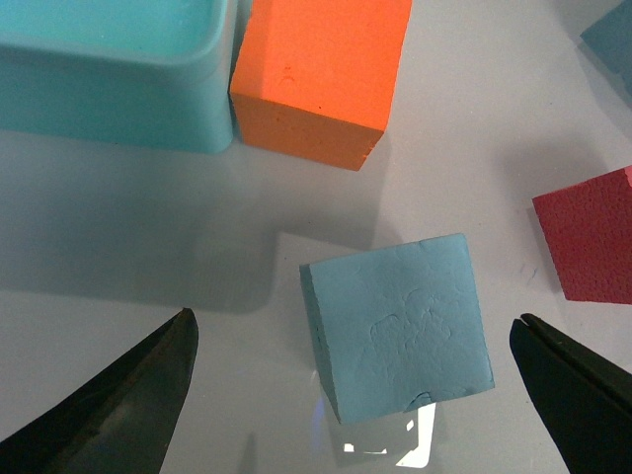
Q: What's the depth to the spot at (28,385)? A rough figure will do.
A: 19 centimeters.
Q: How far back from the lens is the spot at (143,276)? A rough figure will do.
A: 20 centimeters.
Q: Compute the depth difference, the spot at (368,306) minus the spot at (182,328). A rough figure will do.
A: 5 centimeters.
Q: What's the camera's distance to the spot at (303,50)? A rough figure will do.
A: 15 centimeters.
Q: Depth estimate for the spot at (292,257), please. A rough figure will do.
A: 21 centimeters.
